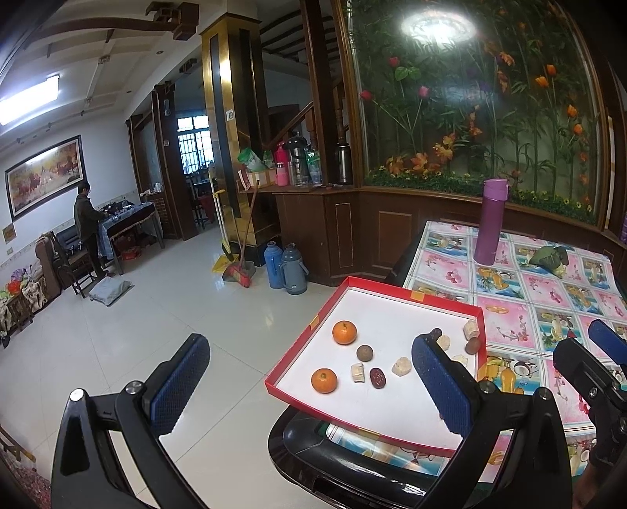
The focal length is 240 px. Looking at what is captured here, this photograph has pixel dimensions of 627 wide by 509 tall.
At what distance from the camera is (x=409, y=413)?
23.3 cm

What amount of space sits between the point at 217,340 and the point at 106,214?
115.61 inches

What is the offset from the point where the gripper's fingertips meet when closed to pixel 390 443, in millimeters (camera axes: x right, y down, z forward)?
(87, 160, 69)

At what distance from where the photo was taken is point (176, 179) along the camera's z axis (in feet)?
10.080

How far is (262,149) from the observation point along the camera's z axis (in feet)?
6.689

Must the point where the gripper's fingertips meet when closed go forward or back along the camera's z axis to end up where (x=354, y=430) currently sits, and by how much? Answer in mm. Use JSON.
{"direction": "forward", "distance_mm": 84}

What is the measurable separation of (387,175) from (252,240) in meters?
1.353

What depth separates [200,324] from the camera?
1.624 metres

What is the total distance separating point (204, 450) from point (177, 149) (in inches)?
144.37

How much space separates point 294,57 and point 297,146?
339.8cm

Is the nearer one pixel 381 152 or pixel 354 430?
pixel 354 430

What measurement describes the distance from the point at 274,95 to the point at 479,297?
553.6 cm

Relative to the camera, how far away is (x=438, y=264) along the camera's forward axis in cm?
53.7

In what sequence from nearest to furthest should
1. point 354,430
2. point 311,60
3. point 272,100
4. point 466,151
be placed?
point 354,430
point 466,151
point 311,60
point 272,100

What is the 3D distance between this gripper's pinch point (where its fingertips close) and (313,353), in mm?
223

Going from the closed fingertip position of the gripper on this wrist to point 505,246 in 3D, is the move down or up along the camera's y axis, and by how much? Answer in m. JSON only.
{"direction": "up", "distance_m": 0.092}

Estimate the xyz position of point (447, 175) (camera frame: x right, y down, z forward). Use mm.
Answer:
(858, -561, 1268)

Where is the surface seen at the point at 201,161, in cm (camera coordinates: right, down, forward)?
(-252.9, -239.6, 480.1)

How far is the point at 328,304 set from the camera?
395mm

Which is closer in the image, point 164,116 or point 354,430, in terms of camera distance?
point 354,430

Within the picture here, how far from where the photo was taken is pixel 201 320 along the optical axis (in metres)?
1.680

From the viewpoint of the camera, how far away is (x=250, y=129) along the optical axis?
1.892 m

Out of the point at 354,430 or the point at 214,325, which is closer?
the point at 354,430

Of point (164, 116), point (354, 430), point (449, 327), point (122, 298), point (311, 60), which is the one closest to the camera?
point (354, 430)

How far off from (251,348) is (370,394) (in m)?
1.269

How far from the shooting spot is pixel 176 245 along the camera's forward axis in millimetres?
3264

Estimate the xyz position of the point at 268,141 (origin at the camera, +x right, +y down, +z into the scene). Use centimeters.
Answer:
(-39.9, -116.1, 204.9)
